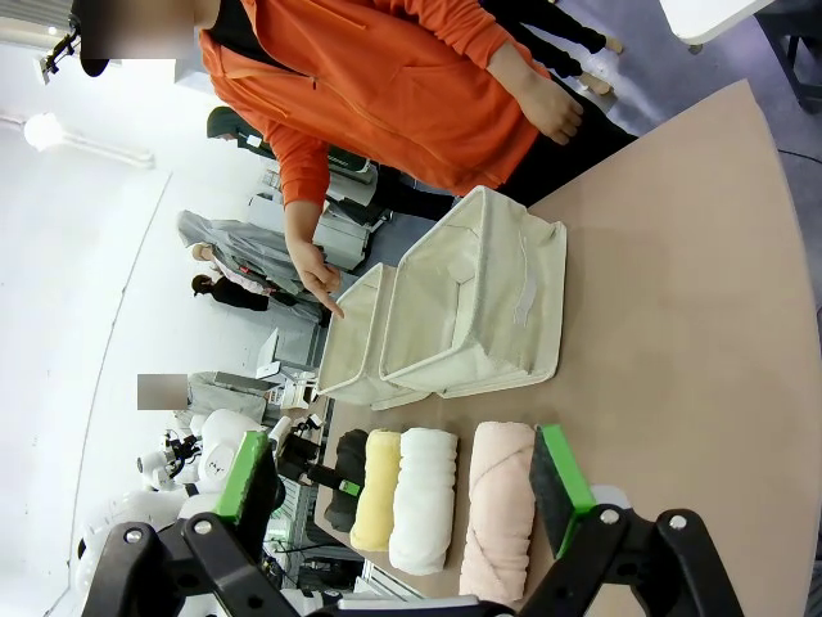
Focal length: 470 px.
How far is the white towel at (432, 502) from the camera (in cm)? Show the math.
True size ≈ 8.3 cm
Edge pixels: (395, 499), (454, 505)
Size in the image = √((454 − 395)² + (505 − 499)²) = 59 px
Distance = focal length × true size ÷ size in the image = 470 × 8.3 ÷ 59 = 66.1 cm
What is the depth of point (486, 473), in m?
0.49
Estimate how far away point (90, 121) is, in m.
4.41
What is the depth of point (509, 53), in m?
0.60
